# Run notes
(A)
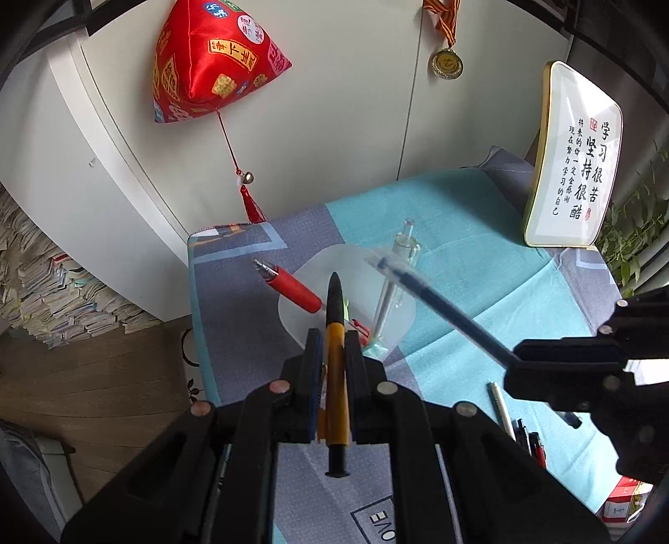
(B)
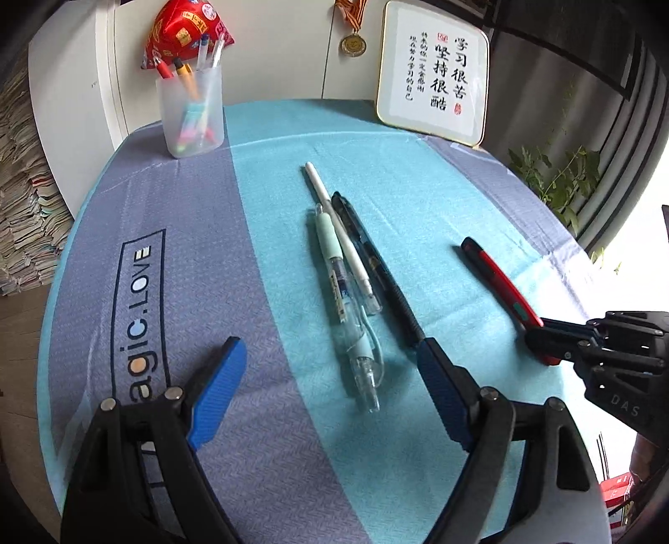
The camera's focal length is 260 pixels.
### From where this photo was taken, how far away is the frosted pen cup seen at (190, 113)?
18.7cm

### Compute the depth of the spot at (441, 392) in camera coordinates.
8.6cm

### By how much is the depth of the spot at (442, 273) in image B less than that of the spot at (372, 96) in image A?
21.4cm

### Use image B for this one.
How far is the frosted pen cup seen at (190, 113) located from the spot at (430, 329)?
27.9cm

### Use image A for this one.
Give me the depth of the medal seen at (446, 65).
32.4cm

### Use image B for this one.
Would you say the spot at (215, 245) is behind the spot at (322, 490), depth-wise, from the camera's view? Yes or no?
Yes

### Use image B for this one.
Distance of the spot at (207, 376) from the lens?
8.1cm

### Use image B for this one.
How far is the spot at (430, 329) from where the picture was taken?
13.8cm

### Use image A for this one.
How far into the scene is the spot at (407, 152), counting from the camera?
52.8cm

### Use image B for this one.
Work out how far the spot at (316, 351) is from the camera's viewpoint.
12.2cm

